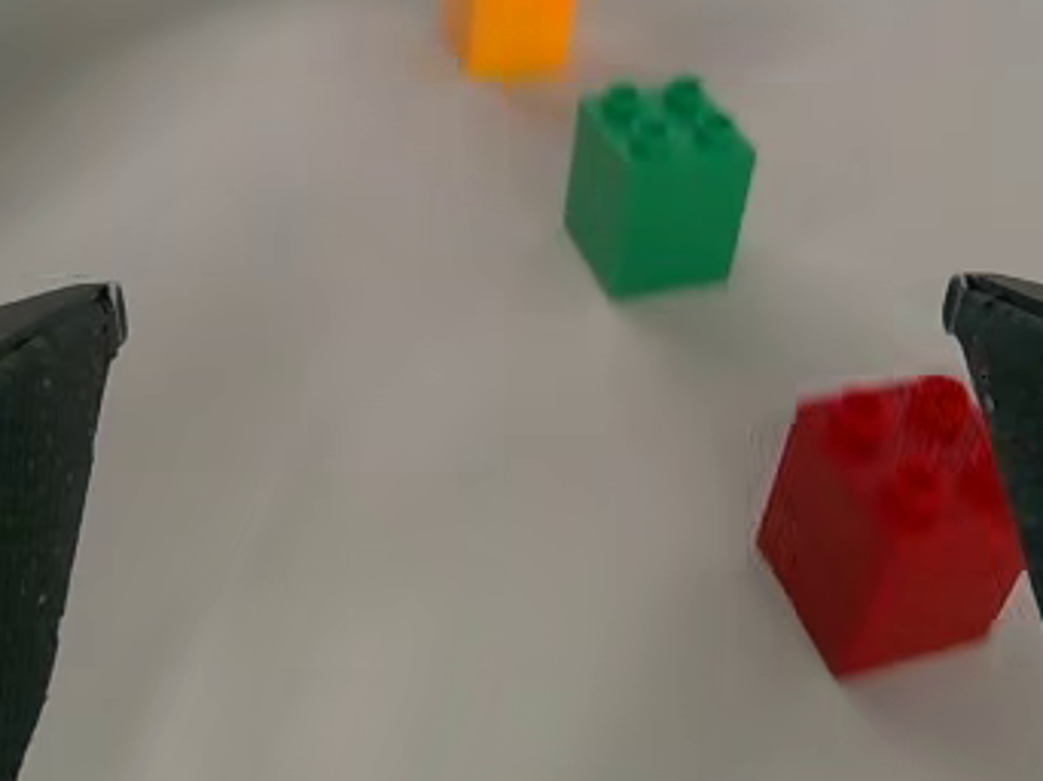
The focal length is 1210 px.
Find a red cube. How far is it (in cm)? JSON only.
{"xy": [898, 520], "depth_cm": 18.7}
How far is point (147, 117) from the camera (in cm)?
32.8
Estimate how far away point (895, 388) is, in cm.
20.9
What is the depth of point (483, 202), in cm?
30.9
